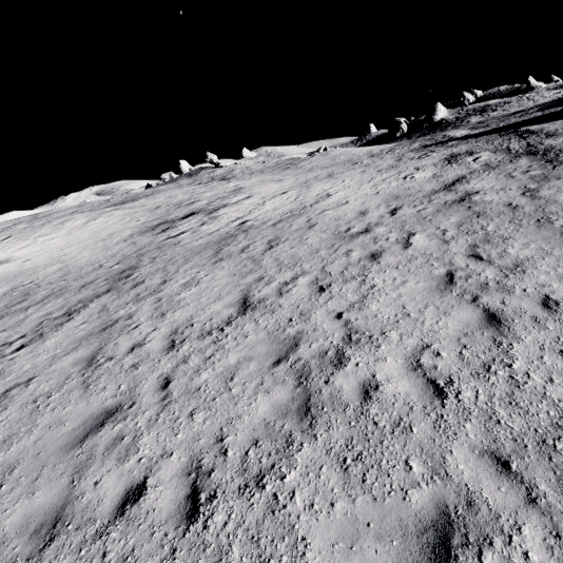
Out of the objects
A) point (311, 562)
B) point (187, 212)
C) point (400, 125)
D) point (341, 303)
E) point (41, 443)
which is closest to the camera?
point (311, 562)

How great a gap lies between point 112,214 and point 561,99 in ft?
132

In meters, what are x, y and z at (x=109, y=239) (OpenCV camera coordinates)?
(-9.23, -2.23, 17.59)

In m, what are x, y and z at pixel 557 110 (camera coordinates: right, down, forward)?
(21.20, -13.22, 27.14)

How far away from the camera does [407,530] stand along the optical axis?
3.97 metres

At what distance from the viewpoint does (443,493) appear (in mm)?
4254

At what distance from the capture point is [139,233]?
17965 millimetres

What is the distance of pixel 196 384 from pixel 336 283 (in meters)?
4.58

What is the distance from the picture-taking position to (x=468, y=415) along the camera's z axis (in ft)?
16.8

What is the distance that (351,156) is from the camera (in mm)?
32744

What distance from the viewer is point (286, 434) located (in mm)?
5397

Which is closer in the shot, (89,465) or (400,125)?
(89,465)

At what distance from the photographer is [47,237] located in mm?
18871

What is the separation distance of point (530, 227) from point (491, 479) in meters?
8.19

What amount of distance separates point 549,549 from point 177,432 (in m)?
5.09

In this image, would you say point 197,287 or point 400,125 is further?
point 400,125

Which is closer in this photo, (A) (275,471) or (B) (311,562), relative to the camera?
(B) (311,562)

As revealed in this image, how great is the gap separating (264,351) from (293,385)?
4.14ft

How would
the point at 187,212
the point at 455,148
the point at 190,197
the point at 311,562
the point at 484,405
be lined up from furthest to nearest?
the point at 190,197 > the point at 455,148 > the point at 187,212 > the point at 484,405 > the point at 311,562

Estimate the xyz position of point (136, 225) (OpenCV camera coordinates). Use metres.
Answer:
(-8.58, -3.33, 19.51)

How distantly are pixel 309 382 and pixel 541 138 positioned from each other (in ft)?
68.8

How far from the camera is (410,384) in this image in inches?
229

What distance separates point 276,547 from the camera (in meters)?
4.04
